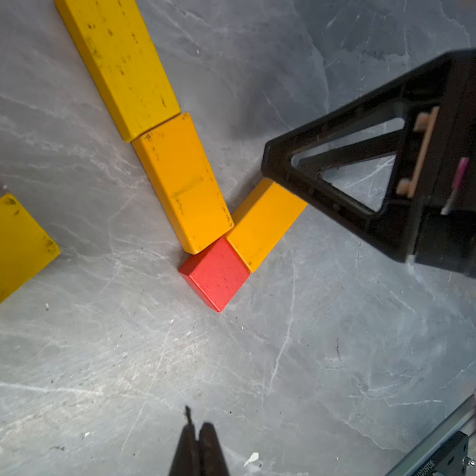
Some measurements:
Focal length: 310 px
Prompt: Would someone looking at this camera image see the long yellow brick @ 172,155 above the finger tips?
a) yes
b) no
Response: a)

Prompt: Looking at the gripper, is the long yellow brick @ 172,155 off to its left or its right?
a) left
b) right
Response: a)

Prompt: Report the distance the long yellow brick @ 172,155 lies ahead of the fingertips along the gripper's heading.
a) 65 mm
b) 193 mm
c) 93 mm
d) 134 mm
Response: c)

